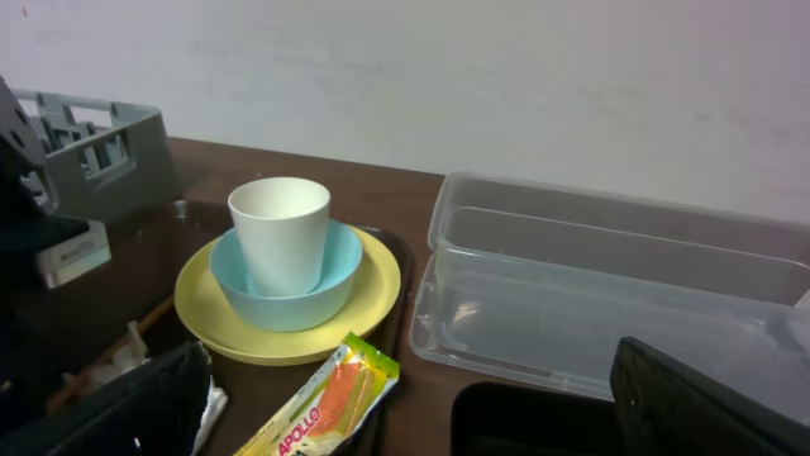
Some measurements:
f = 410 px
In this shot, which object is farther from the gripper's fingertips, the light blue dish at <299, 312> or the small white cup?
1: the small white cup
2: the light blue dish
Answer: 1
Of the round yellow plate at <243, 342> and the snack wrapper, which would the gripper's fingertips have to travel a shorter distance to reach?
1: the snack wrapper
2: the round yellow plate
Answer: 1
